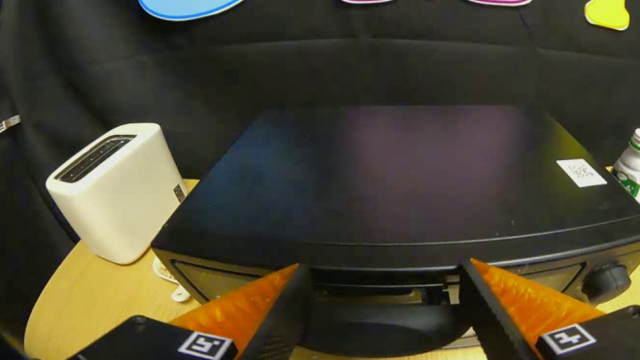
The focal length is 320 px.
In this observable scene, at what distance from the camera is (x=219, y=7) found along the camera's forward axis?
18.58 inches

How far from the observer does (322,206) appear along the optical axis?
20.1 centimetres

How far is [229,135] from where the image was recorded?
0.642 metres

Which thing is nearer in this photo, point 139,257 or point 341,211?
point 341,211

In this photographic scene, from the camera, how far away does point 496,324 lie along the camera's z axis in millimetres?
86

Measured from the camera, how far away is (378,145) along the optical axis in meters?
0.262

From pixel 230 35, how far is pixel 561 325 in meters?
0.611

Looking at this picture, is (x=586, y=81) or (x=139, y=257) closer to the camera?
(x=139, y=257)

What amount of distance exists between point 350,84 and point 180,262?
0.478m

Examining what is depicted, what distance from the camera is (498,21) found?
45.1 cm

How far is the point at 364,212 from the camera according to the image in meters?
0.191

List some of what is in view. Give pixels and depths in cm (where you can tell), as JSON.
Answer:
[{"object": "white pop-up toaster", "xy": [117, 190], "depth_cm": 38.2}, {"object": "green label", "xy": [629, 185]}, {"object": "black toaster oven", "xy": [399, 181], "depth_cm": 21.2}, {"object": "round knob", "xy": [604, 281], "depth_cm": 13.5}]

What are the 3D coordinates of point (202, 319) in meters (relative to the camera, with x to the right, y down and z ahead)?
(-0.045, 0.059, 0.101)

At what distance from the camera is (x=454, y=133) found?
26.4 cm

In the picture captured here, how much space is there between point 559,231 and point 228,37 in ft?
1.907

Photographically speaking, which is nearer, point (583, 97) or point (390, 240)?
point (390, 240)

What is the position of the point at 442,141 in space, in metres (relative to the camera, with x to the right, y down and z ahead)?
(0.103, -0.037, 0.254)

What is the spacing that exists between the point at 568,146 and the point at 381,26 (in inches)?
15.85
